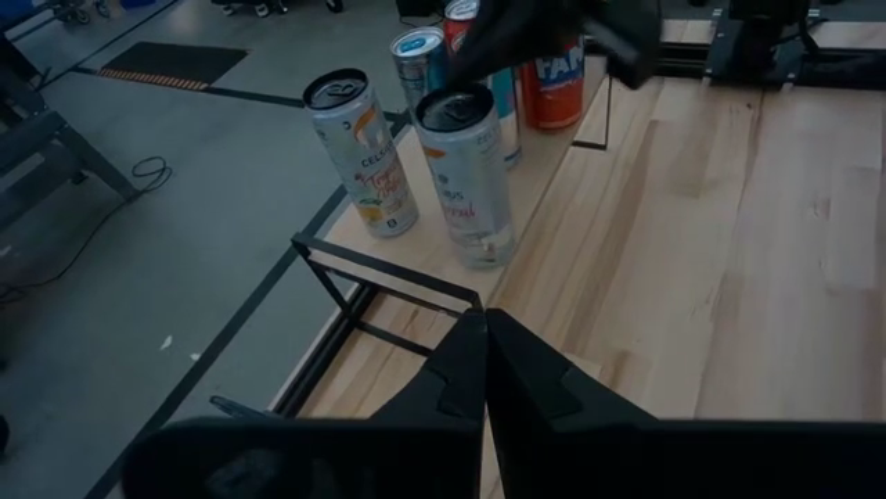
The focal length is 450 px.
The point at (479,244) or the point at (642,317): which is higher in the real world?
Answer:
the point at (479,244)
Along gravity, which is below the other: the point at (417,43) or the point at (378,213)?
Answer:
the point at (378,213)
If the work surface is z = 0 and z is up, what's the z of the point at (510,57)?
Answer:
31.3 cm
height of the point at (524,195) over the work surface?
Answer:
14.7 cm
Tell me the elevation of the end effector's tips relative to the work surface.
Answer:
37.7 cm
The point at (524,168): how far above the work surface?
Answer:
14.6 cm
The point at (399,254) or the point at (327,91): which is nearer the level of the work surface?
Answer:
the point at (399,254)
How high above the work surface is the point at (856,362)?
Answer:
0.0 cm
